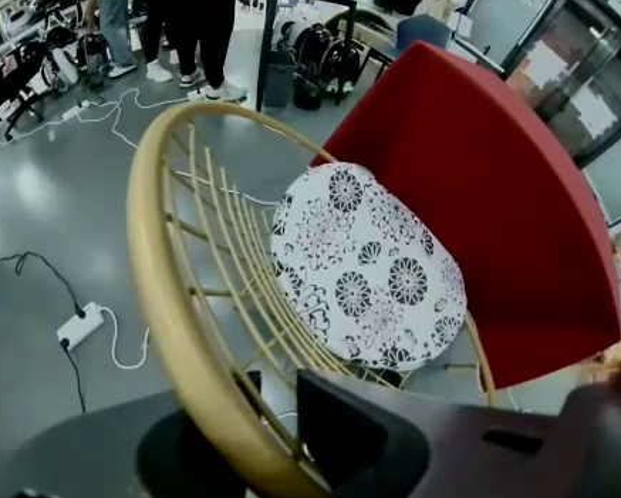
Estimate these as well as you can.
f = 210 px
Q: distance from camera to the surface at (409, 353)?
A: I'd estimate 29.8cm.
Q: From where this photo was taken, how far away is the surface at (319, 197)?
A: Somewhere near 38.5cm.
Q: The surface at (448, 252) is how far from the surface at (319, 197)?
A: Roughly 32.2cm in a straight line.
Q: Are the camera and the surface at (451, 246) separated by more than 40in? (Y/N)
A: N
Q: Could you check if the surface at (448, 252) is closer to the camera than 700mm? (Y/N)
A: Y
